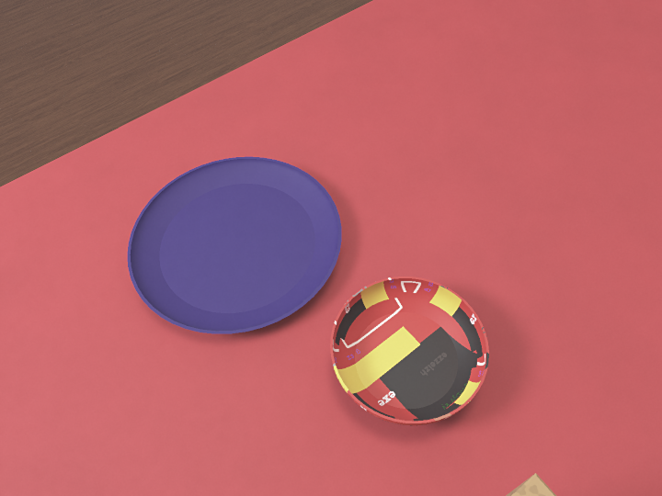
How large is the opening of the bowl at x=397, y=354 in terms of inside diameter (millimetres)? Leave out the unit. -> 82
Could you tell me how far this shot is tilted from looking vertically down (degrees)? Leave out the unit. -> 34
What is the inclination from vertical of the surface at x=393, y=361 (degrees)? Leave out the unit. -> 90
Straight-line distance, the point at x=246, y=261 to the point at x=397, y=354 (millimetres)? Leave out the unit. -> 114
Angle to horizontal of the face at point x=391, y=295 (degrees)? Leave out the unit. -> 54
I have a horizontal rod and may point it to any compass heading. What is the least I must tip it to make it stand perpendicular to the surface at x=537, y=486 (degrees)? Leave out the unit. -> 89
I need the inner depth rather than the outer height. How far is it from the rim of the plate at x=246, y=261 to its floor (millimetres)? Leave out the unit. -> 9
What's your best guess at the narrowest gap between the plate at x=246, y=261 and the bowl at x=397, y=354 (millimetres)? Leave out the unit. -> 25
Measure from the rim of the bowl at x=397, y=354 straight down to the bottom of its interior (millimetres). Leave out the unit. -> 19
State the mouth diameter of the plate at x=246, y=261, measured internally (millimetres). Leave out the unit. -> 135
